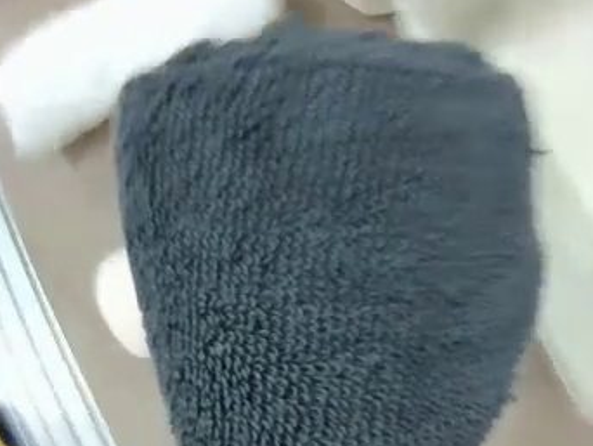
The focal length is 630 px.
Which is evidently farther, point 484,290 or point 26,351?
point 26,351

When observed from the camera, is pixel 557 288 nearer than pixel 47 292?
Yes

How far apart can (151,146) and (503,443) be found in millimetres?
375

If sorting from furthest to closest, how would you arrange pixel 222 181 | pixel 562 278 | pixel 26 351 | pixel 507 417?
pixel 26 351 → pixel 507 417 → pixel 562 278 → pixel 222 181

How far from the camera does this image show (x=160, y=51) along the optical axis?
1.317 feet

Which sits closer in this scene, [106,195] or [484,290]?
[484,290]

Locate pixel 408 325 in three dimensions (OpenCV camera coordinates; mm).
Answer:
(16, 14, 87)

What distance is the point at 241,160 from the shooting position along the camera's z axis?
0.281 feet

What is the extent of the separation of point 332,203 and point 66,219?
1.389 feet

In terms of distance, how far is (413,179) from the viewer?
8.6 centimetres

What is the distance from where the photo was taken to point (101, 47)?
401 mm

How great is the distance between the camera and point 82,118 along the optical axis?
1.400ft

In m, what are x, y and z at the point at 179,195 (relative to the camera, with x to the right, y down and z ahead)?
(-0.016, -0.004, 0.088)

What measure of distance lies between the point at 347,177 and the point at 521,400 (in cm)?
35.9

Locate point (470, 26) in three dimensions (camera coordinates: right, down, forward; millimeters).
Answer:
(110, -128, 382)

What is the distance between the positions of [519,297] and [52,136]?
16.08 inches

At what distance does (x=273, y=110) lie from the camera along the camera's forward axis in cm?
8.5

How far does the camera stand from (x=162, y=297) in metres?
0.090

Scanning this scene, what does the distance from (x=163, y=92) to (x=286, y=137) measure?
1.9cm

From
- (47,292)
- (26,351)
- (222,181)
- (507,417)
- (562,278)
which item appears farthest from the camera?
(26,351)

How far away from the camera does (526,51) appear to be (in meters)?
0.420

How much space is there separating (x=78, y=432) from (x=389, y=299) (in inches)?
23.64

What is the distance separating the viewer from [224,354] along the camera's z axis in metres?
0.088
